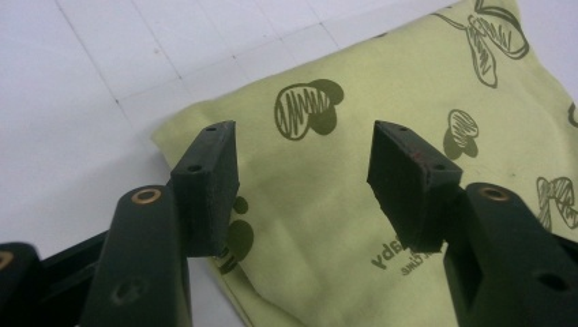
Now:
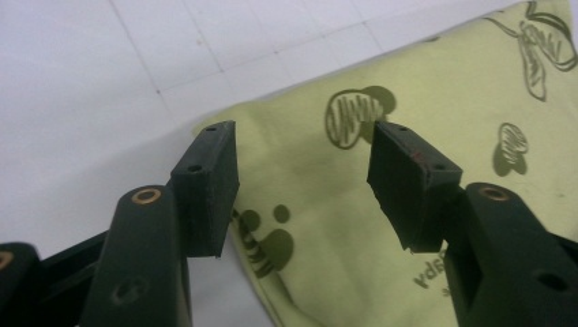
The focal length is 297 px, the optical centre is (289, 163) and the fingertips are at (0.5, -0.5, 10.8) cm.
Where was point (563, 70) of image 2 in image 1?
[515, 58]
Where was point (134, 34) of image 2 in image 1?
[90, 46]
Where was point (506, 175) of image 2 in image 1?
[457, 158]
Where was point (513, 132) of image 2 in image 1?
[462, 118]
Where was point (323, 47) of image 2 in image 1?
[281, 48]
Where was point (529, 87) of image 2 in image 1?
[479, 75]
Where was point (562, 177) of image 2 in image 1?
[513, 158]
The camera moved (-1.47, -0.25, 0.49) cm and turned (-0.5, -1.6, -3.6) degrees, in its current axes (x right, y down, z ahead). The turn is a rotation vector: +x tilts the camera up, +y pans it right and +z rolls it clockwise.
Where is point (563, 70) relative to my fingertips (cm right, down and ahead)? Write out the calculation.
Match in image 1: (515, 58)
Lens distortion: small
Without the rotation = (515, 58) rotated by (0.5, 1.6, 3.6) degrees = (536, 68)
Disparity in x = 536 - 563 = -27 px
Pixels from centre = 536 - 289 = 247 px
Depth = (focal length * move right - pixels from centre * move ahead) / disparity = (297 * (-1.47) - 247 * 0.49) / (-27) = (-436.59 - 121.03) / (-27) = -557.62 / (-27) = 20.7 cm
Right of the camera ~ 19.3 cm
Down from the camera ~ -6.6 cm
Offset = (right, down, depth) - fingertips = (19.3, -6.6, 20.7) - (0.5, -0.5, 10.8) = (18.8, -6.1, 9.9) cm
Is that point where the fingertips would close? no
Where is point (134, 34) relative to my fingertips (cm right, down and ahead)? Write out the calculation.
Match in image 1: (90, 46)
Lens distortion: small
Without the rotation = (90, 46) rotated by (0.5, 1.6, 3.6) degrees = (109, 33)
Disparity in x = 109 - 134 = -25 px
Pixels from centre = 109 - 289 = -180 px
Depth = (focal length * move right - pixels from centre * move ahead) / disparity = (297 * (-1.47) - (-180) * 0.49) / (-25) = (-436.59 - (-88.2)) / (-25) = -348.39 / (-25) = 13.9 cm
Right of the camera ~ -7.3 cm
Down from the camera ~ -6.2 cm
Offset = (right, down, depth) - fingertips = (-7.3, -6.2, 13.9) - (0.5, -0.5, 10.8) = (-7.8, -5.7, 3.1) cm
Is that point where the fingertips would close? no
